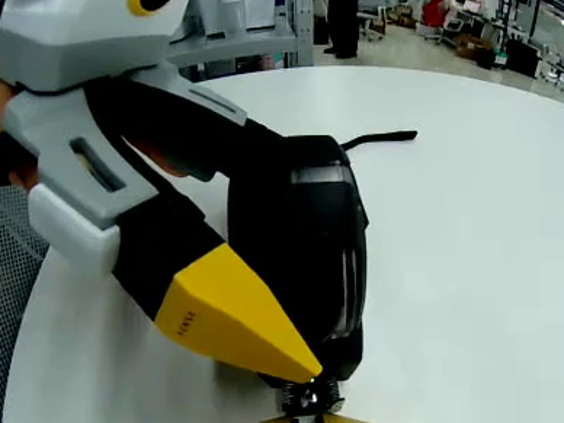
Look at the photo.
Prompt: Checking: how far is the spot at pixel [378, 169] from my camera right now?
A) 6 cm
B) 3 cm
C) 12 cm
D) 23 cm
Response: D

Prompt: Depth to the tape measure at [308, 239], please.
A) 9 cm
B) 17 cm
Response: A

Prompt: Need the camera-distance difference: the spot at pixel [369, 295] minus the blade hook at [308, 401].
A) 3 cm
B) 6 cm
Response: B

Prompt: How distant is the tape measure at [308, 239] from the spot at pixel [377, 409]?
A) 9 cm
B) 19 cm
Response: A

Prompt: Say how far the blade hook at [308, 401] is from the spot at pixel [369, 295].
A) 1 cm
B) 2 cm
C) 4 cm
D) 7 cm
Response: D

Prompt: Estimate how far from the lens the spot at pixel [205, 335] is.
A) 8 cm
B) 4 cm
Response: A

Prompt: In this picture, how far from the camera is the spot at pixel [301, 387]?
A) 10 cm
B) 3 cm
C) 1 cm
D) 5 cm
Response: A

